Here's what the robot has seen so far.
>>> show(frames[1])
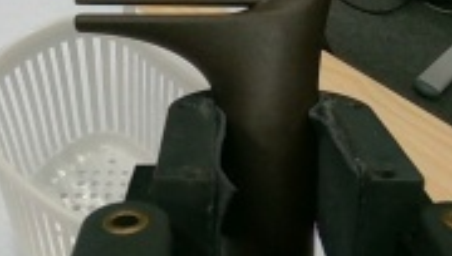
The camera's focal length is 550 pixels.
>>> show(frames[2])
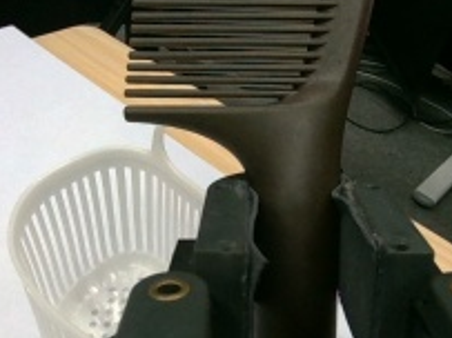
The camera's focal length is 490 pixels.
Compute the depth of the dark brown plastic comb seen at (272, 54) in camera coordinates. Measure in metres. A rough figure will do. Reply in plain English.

The z-distance from the camera to the dark brown plastic comb seen at (272, 54) is 0.08 meters.

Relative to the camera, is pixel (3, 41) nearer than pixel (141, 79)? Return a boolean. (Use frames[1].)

false

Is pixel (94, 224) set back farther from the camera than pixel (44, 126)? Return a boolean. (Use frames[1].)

false

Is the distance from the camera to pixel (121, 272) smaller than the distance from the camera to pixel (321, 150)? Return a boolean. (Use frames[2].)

false

